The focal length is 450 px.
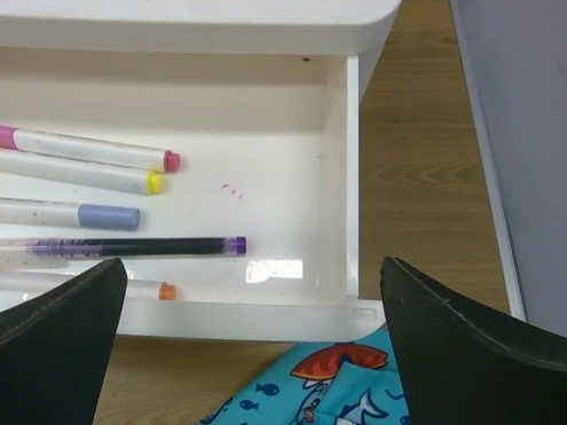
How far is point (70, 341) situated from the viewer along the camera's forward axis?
0.349ft

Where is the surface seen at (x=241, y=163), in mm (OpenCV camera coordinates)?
(-25, -29, 261)

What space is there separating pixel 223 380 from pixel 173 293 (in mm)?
170

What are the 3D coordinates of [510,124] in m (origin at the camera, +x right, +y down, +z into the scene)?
(0.247, -0.096, 0.494)

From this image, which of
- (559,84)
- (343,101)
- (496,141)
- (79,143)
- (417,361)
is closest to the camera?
(417,361)

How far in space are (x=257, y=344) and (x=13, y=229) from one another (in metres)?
0.219

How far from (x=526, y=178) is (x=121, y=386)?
43.7 centimetres

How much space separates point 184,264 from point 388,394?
226mm

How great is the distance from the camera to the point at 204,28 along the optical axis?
18.9cm

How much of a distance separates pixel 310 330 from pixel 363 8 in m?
0.137

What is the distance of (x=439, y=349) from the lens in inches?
3.91

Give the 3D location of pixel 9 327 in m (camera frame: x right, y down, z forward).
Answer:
(-0.055, 0.023, 0.088)

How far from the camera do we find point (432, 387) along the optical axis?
0.341ft

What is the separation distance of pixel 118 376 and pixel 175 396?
0.050 metres

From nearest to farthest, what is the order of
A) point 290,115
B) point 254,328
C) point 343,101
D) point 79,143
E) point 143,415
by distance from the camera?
1. point 254,328
2. point 343,101
3. point 79,143
4. point 290,115
5. point 143,415

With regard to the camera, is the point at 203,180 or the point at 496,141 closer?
the point at 203,180

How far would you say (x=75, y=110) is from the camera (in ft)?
0.855

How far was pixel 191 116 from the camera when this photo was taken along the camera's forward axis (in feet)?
0.875

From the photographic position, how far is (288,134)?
0.269m

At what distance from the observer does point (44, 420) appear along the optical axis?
0.308 feet

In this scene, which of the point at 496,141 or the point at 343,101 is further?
the point at 496,141

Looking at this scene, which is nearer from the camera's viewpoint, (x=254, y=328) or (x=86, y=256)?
(x=254, y=328)

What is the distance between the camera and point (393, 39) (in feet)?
1.671
